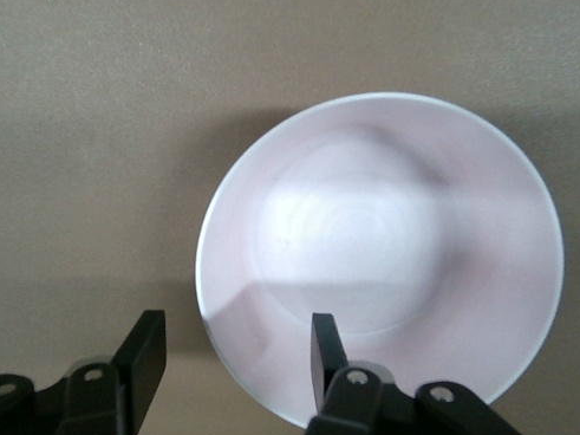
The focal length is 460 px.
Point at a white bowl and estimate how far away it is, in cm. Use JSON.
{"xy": [386, 212], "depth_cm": 18.8}
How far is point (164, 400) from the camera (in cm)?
20.6
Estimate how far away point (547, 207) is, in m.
0.145
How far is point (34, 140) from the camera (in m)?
0.188
